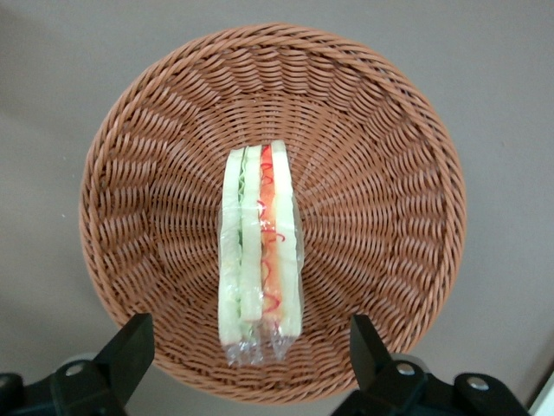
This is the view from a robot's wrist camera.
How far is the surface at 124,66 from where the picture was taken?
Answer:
About 28.7 centimetres
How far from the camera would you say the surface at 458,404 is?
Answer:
About 9.4 centimetres
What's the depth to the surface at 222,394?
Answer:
About 27.6 centimetres
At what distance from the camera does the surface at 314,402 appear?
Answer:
About 33.7 centimetres
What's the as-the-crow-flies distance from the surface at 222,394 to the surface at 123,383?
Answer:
About 18.0 centimetres
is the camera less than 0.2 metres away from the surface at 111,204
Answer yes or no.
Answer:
No
